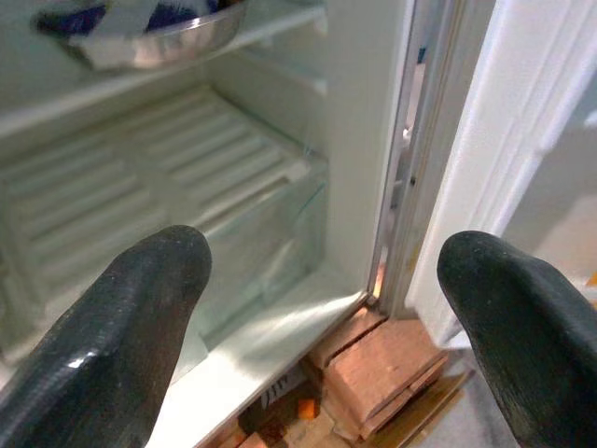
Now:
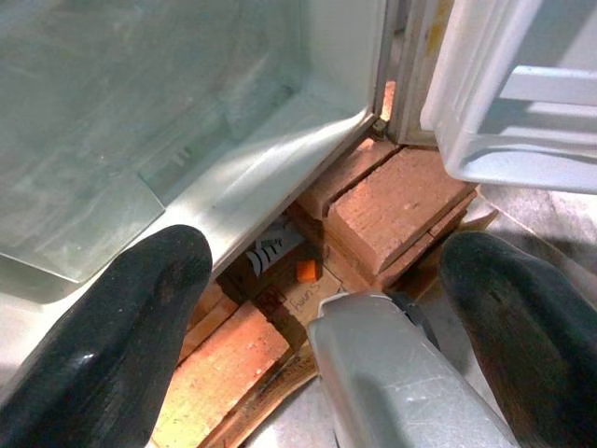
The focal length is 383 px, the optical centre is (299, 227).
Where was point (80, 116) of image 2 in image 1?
hidden
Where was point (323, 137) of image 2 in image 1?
[329, 309]
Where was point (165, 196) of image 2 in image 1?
[209, 343]
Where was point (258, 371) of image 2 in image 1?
out of view
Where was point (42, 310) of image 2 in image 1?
hidden
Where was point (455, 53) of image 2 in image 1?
[420, 275]
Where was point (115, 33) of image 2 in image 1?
[211, 257]
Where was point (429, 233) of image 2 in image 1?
[409, 389]
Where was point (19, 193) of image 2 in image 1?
hidden
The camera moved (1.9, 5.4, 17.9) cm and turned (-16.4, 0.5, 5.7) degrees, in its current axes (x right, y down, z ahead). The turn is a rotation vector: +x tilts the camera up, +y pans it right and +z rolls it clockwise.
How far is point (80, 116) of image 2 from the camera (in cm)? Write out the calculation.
In image 1: hidden, so can't triangulate
Depth ≈ 29.0 cm
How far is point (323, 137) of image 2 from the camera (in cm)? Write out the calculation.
In image 1: (329, 309)
Lens distortion: small
With the camera's turn undone = (329, 309) rotated by (16.4, -0.5, -5.7) degrees = (328, 195)
Disparity in y = 195 - 137 = 58 px
Pixels from centre = 195 - 227 = -32 px
Depth = (focal length · move down - pixels from centre · move ahead) / disparity = (383 · 5.4 - (-32) · 17.9) / 58 = (2068.2 - (-572.8)) / 58 = 2641 / 58 = 45.5 cm
